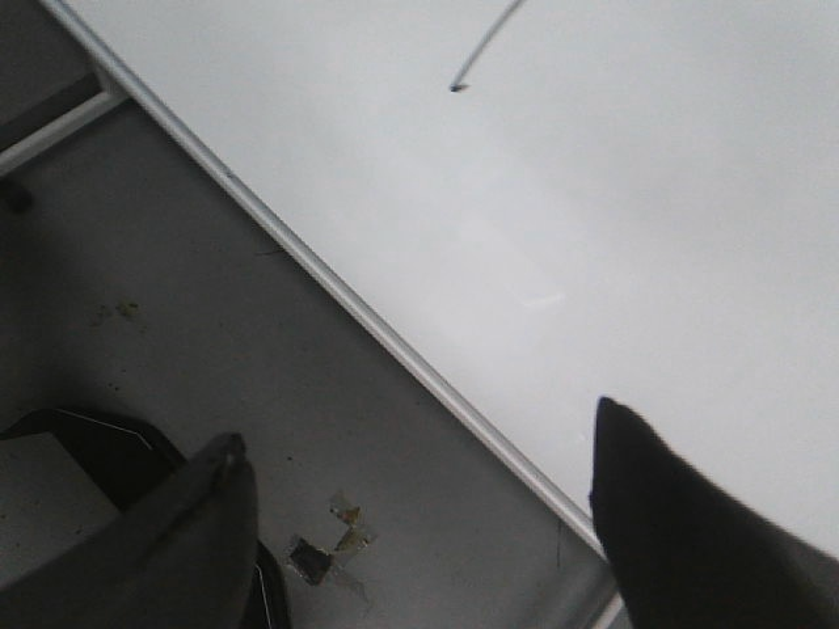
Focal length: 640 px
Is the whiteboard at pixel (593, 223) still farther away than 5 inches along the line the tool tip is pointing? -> Yes.
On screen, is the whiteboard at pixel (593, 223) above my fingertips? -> Yes.
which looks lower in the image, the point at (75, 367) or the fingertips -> The fingertips.
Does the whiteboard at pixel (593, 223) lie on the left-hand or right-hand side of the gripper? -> right
